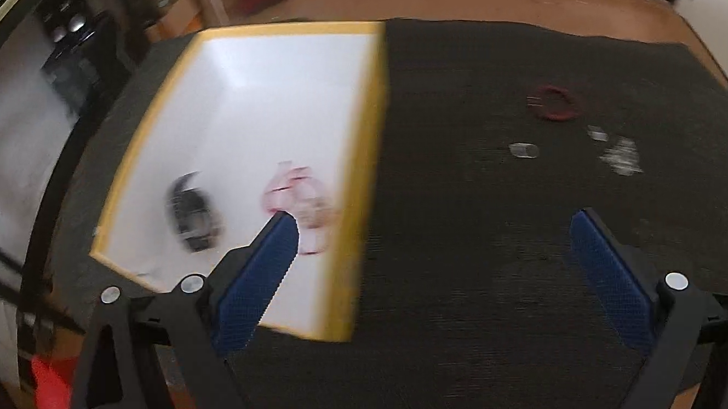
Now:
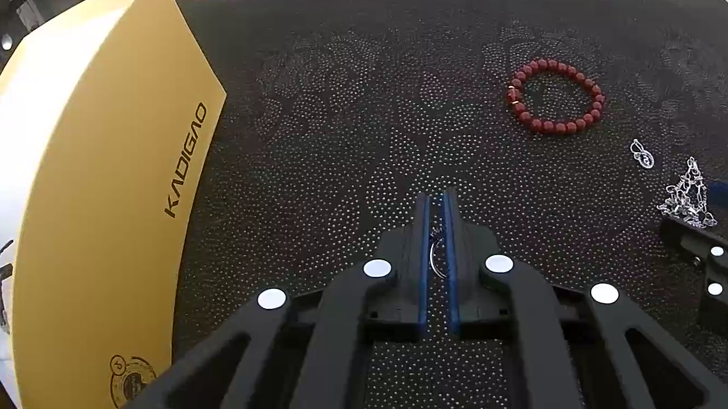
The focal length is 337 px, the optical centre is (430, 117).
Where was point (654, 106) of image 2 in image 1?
[613, 113]
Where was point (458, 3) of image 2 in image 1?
[506, 50]
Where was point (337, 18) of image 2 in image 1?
[440, 53]
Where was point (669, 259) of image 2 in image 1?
[612, 182]
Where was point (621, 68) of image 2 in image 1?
[594, 91]
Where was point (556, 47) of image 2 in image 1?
[559, 79]
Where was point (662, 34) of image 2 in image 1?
[625, 72]
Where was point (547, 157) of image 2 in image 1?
[551, 131]
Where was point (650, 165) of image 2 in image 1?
[604, 139]
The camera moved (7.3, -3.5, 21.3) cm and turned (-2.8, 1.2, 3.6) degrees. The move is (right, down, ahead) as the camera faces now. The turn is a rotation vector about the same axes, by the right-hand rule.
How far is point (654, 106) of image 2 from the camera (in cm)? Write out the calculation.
In image 1: (613, 113)
Lens distortion: too large to triangulate
Estimated depth ≈ 21.0 cm
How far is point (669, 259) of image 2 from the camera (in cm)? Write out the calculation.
In image 1: (612, 182)
Lens distortion: too large to triangulate
Estimated depth ≈ 14.4 cm
